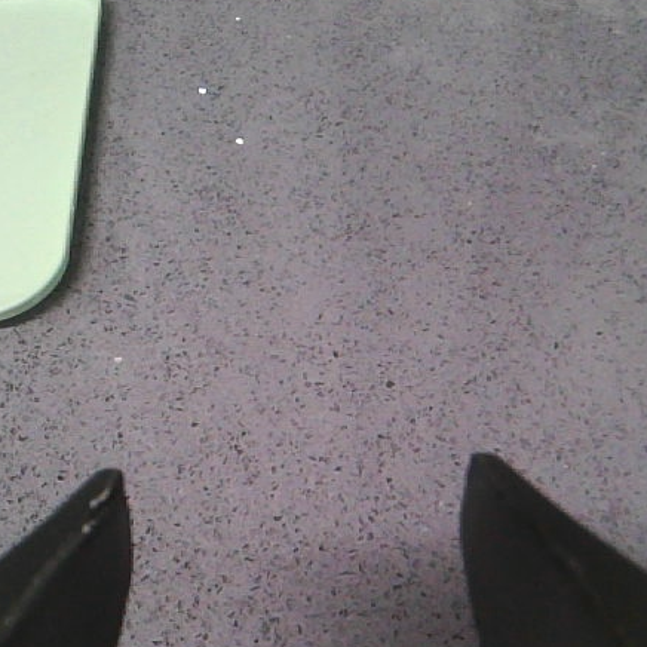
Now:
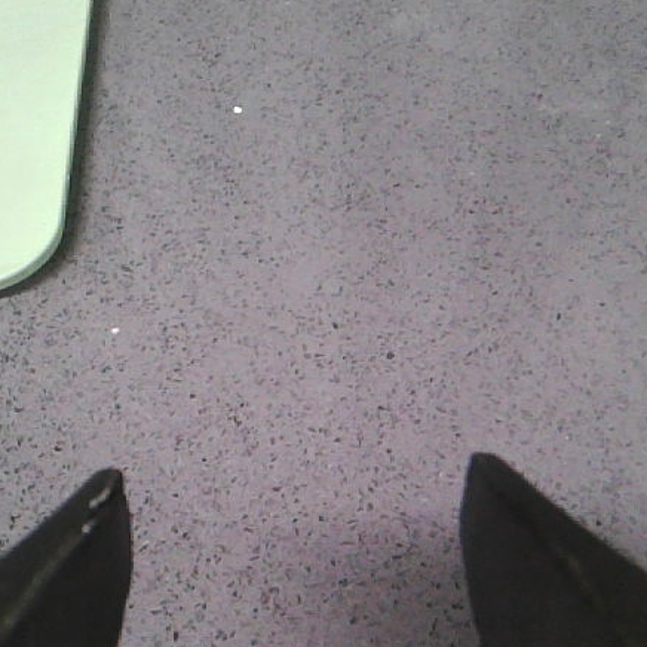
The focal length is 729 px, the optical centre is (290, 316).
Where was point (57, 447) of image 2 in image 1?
[60, 476]
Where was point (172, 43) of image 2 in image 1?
[176, 76]
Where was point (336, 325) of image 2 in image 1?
[336, 354]
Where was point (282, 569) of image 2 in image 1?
[283, 599]
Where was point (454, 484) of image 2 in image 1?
[454, 511]
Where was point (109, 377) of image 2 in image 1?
[111, 406]
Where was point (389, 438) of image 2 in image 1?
[389, 467]
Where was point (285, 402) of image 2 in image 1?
[286, 431]
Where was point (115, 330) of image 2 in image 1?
[118, 358]
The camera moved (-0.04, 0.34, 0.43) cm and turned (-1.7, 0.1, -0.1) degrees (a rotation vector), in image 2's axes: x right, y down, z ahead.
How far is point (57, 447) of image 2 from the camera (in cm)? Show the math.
Same point in image 1: (60, 476)
Lens distortion: small
Corrected for the turn = (60, 476) rotated by (1.7, -0.1, 0.1) degrees = (60, 453)
Shift in y = 453 - 447 = 6 px, too small to triangulate
Depth ≈ 28.8 cm
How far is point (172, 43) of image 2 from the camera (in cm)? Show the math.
Same point in image 1: (176, 76)
Lens distortion: small
Corrected for the turn = (176, 76) rotated by (1.7, -0.1, 0.1) degrees = (174, 52)
Shift in y = 52 - 43 = 9 px, too small to triangulate
Depth ≈ 41.7 cm
